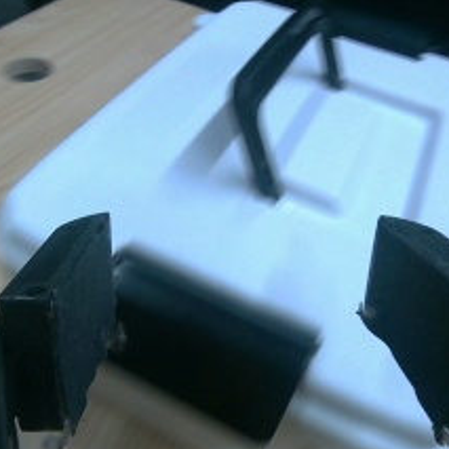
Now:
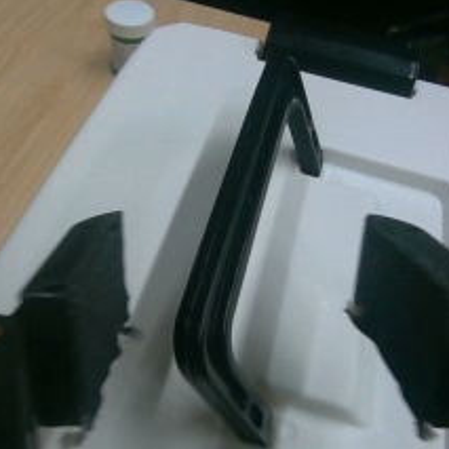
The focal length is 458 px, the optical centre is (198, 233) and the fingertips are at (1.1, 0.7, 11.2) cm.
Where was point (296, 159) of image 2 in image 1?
[324, 79]
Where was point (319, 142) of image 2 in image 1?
[344, 72]
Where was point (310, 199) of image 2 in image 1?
[325, 104]
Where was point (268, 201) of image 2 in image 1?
[294, 100]
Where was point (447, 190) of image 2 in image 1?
[427, 116]
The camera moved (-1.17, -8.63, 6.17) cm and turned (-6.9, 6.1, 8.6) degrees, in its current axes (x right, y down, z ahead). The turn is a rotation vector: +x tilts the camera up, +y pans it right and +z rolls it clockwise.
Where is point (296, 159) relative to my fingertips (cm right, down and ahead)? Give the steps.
Match in image 1: (324, 79)
Lens distortion: small
Corrected for the turn = (324, 79) rotated by (6.9, -6.1, -8.6) degrees = (249, 5)
Disparity in y = 5 - 159 = -154 px
Pixels from centre = 5 - 233 = -228 px
Depth = (focal length * move down - pixels from centre * move ahead) / disparity = (458 * (-8.63) - (-228) * 6.17) / (-154) = (-3952.54 - (-1406.76)) / (-154) = -2545.78 / (-154) = 16.5 cm
Right of the camera = (x - centre x) * depth / focal length = (296 - 198) * 16.5 / 458 = 3.5 cm
Down from the camera = (y - centre y) * depth / focal length = (159 - 233) * 16.5 / 458 = -2.7 cm
From the fingertips = (right, down, depth) - fingertips = (3.5, -2.7, 16.5) - (1.1, 0.7, 11.2) = (2.4, -3.4, 5.3) cm
Between the fingers? no
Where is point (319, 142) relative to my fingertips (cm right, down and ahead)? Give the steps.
Match in image 1: (344, 72)
Lens distortion: small
Corrected for the turn = (344, 72) rotated by (6.9, -6.1, -8.6) degrees = (268, -5)
Disparity in y = -5 - 142 = -147 px
Pixels from centre = -5 - 233 = -238 px
Depth = (focal length * move down - pixels from centre * move ahead) / disparity = (458 * (-8.63) - (-238) * 6.17) / (-147) = (-3952.54 - (-1468.46)) / (-147) = -2484.08 / (-147) = 16.9 cm
Right of the camera = (x - centre x) * depth / focal length = (319 - 198) * 16.9 / 458 = 4.5 cm
Down from the camera = (y - centre y) * depth / focal length = (142 - 233) * 16.9 / 458 = -3.4 cm
From the fingertips = (right, down, depth) - fingertips = (4.5, -3.4, 16.9) - (1.1, 0.7, 11.2) = (3.4, -4.1, 5.7) cm
Between the fingers? no
